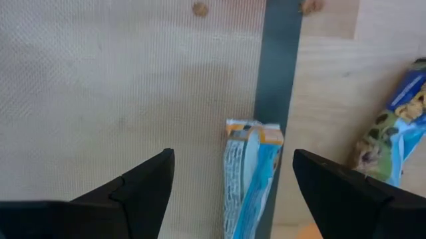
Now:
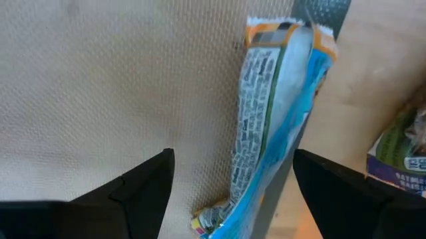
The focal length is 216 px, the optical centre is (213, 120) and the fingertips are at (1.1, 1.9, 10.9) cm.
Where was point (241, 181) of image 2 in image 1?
[230, 229]
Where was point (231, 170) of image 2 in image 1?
[223, 222]
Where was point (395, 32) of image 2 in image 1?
[323, 120]
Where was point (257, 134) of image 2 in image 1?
[237, 194]
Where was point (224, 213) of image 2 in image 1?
out of view
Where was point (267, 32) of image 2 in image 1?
[237, 130]
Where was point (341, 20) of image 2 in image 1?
[286, 117]
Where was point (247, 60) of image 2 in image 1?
[227, 147]
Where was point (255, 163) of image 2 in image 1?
[238, 215]
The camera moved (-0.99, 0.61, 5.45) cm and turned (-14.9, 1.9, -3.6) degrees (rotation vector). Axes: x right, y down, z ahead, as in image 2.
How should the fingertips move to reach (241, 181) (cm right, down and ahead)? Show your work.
In image 1: (230, 229)
Lens distortion: small
Without the rotation = (230, 229) rotated by (14.9, -1.9, 3.6) degrees = (217, 166)
Disparity in x = 217 - 241 = -24 px
Pixels from centre = 217 - 213 = 4 px
Depth = (focal length * move right - pixels from centre * move ahead) / disparity = (216 * (-0.99) - 4 * 5.45) / (-24) = (-213.84 - 21.8) / (-24) = -235.64 / (-24) = 9.8 cm
Right of the camera = (x - centre x) * depth / focal length = (241 - 213) * 9.8 / 216 = 1.3 cm
Down from the camera = (y - centre y) * depth / focal length = (181 - 120) * 9.8 / 216 = 2.8 cm
Offset = (right, down, depth) - fingertips = (1.3, 2.8, 9.8) - (1.1, 1.9, 10.9) = (0.2, 0.9, -1.1) cm
Is that point where the fingertips would close? yes
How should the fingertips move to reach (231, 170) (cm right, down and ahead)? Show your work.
In image 1: (223, 222)
Lens distortion: small
Without the rotation = (223, 222) rotated by (14.9, -1.9, 3.6) degrees = (211, 160)
Disparity in x = 211 - 231 = -20 px
Pixels from centre = 211 - 213 = -2 px
Depth = (focal length * move right - pixels from centre * move ahead) / disparity = (216 * (-0.99) - (-2) * 5.45) / (-20) = (-213.84 - (-10.9)) / (-20) = -202.94 / (-20) = 10.1 cm
Right of the camera = (x - centre x) * depth / focal length = (231 - 213) * 10.1 / 216 = 0.8 cm
Down from the camera = (y - centre y) * depth / focal length = (170 - 120) * 10.1 / 216 = 2.3 cm
Offset = (right, down, depth) - fingertips = (0.8, 2.3, 10.1) - (1.1, 1.9, 10.9) = (-0.3, 0.4, -0.8) cm
Is that point where the fingertips would close? yes
